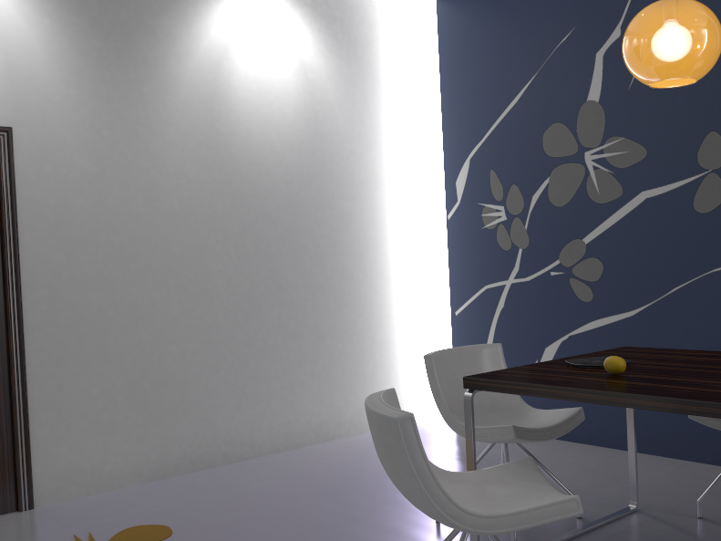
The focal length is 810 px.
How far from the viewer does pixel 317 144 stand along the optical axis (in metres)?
5.71

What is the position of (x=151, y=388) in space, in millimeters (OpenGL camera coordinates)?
(-1247, -704, -4900)

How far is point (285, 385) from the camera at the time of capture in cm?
549

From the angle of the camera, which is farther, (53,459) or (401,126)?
(401,126)

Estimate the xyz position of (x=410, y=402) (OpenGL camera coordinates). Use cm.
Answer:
(39, -102, -621)

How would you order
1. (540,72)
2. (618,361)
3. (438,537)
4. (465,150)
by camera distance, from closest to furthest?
(618,361)
(438,537)
(540,72)
(465,150)

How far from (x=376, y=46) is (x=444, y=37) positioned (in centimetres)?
51

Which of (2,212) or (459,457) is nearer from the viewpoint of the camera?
(2,212)

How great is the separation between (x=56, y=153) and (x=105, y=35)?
0.77 m

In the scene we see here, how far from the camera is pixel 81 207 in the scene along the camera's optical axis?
4.67 meters

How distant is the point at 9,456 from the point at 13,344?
601 millimetres

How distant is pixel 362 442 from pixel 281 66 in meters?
2.64

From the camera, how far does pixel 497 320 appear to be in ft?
18.8

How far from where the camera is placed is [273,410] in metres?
5.43

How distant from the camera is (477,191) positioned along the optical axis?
582 centimetres

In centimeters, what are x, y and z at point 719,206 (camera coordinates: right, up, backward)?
(200, 36, -440)

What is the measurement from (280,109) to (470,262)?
1740mm

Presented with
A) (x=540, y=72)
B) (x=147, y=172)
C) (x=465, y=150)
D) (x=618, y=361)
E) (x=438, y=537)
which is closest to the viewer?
(x=618, y=361)

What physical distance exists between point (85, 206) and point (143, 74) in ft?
2.91

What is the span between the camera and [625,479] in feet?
14.2

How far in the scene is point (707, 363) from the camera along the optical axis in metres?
3.10

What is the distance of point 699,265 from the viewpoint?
4.51m

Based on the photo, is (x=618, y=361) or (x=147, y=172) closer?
(x=618, y=361)
